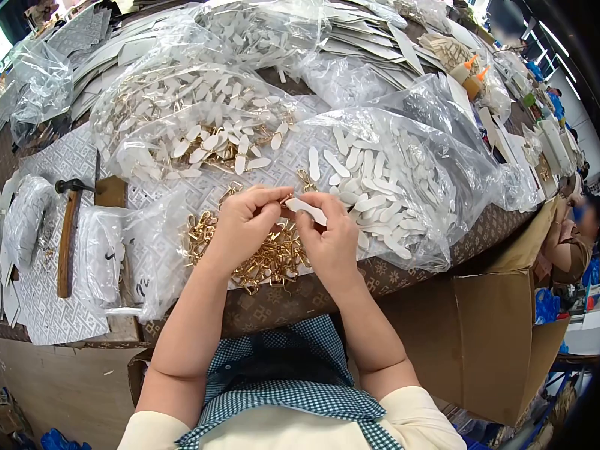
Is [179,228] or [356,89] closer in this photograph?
[179,228]

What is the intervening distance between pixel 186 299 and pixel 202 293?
26 mm

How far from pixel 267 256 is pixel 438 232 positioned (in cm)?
27.6

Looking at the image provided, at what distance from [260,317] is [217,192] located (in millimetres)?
213

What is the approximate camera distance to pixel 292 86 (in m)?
0.45

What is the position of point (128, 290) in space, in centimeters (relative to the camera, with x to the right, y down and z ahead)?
(-27.1, 10.7, 28.1)

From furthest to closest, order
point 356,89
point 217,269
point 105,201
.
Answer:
1. point 356,89
2. point 105,201
3. point 217,269

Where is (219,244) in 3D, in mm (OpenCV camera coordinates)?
(-94, 23, 255)

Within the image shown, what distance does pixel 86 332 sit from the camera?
235 mm

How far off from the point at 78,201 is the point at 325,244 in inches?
18.62

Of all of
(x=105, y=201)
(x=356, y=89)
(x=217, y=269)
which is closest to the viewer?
(x=217, y=269)

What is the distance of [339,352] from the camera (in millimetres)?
454

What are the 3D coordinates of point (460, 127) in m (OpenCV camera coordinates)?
(0.431, -0.252, 0.456)

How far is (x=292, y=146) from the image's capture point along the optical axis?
40.3 centimetres

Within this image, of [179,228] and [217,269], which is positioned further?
[179,228]

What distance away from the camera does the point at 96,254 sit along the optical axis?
0.25m

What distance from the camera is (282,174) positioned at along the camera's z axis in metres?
0.39

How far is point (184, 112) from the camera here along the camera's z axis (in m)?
0.33

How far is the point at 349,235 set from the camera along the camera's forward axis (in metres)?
0.28

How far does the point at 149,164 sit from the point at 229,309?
28.0cm

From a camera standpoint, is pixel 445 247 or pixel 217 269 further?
pixel 445 247

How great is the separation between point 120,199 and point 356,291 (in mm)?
413

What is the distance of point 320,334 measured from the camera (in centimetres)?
47.7
